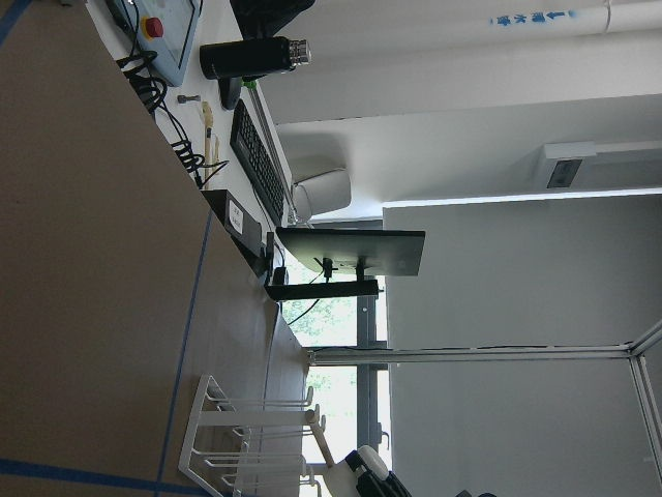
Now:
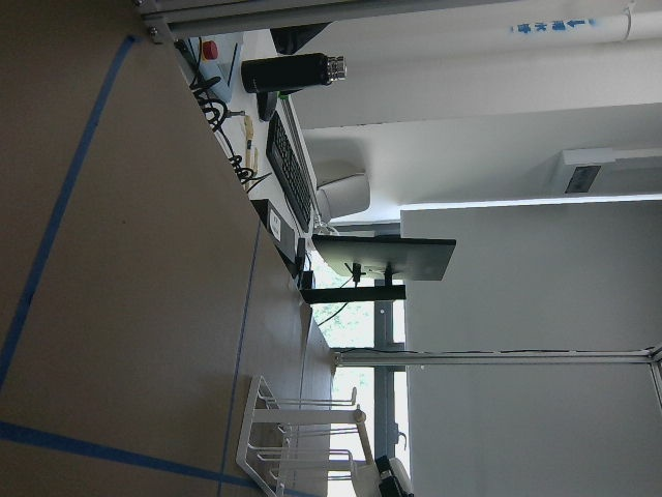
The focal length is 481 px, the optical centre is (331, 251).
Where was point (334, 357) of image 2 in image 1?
[307, 356]
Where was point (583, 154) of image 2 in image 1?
[565, 148]
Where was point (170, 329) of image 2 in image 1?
[85, 325]
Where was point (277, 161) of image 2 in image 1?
[243, 151]
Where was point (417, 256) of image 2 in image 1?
[387, 249]
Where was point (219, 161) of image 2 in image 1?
[155, 141]
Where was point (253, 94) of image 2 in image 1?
[214, 81]
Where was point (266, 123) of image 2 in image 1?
[230, 112]
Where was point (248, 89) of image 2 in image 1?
[208, 75]
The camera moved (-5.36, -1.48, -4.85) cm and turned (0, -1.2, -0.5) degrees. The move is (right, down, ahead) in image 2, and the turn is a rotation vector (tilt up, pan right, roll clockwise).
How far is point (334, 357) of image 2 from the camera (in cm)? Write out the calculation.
Same point in image 1: (307, 356)
Lens distortion: small
Corrected for the turn = (307, 356) rotated by (0, 1.2, 0.5) degrees = (316, 356)
Parallax in x = 316 - 334 = -18 px
Pixels from centre = 316 - 331 = -15 px
Depth = (focal length * move right - pixels from centre * move ahead) / parallax = (481 * (-5.36) - (-15) * (-4.85)) / (-18) = (-2578.16 - 72.75) / (-18) = -2650.91 / (-18) = 147.3 cm
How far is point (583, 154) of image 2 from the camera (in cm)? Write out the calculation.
Same point in image 1: (565, 148)
Lens distortion: small
Corrected for the turn = (565, 148) rotated by (0, 1.2, 0.5) degrees = (578, 149)
Parallax in x = 578 - 583 = -5 px, too small to triangulate
Depth by eye: about 244.1 cm
